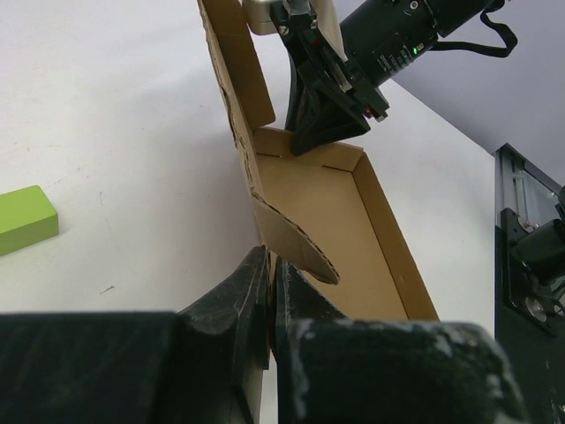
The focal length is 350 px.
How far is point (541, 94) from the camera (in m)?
0.580
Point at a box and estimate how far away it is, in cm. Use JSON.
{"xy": [324, 216], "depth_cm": 32.9}
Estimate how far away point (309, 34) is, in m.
0.232
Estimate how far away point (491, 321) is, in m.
0.357
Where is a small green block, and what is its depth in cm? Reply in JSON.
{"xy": [28, 215], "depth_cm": 19.4}
